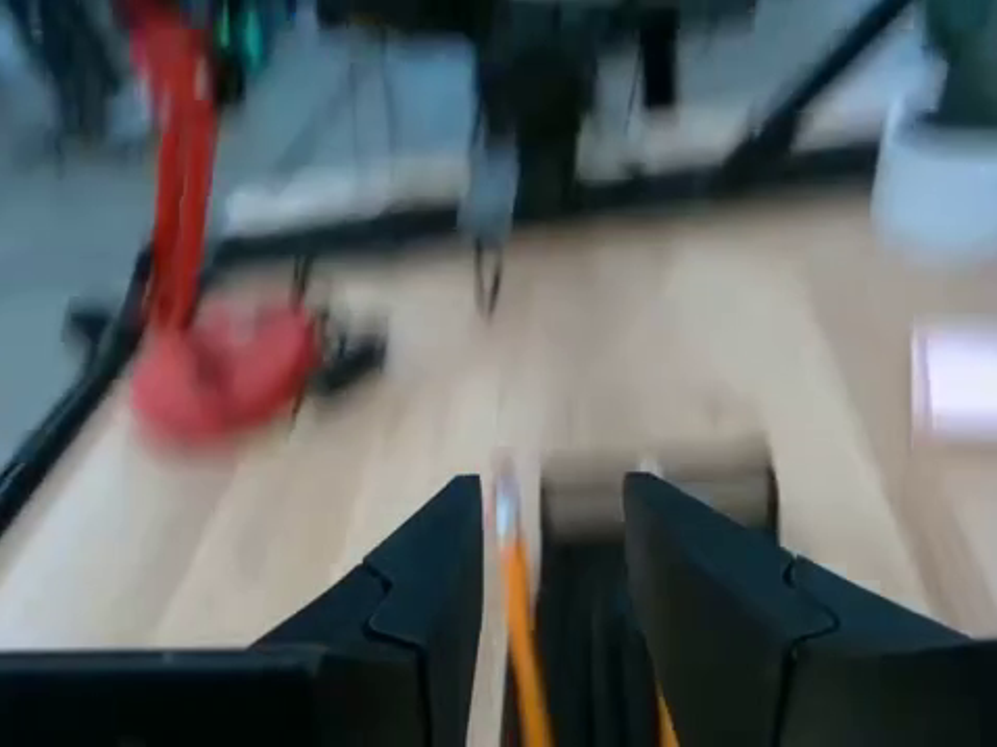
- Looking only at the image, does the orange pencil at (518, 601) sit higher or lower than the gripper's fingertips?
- Lower.
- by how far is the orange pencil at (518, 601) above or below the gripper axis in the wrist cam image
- Down by 5.5 in.
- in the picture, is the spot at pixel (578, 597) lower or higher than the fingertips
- Lower.
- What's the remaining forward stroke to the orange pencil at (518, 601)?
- 6.0 in.
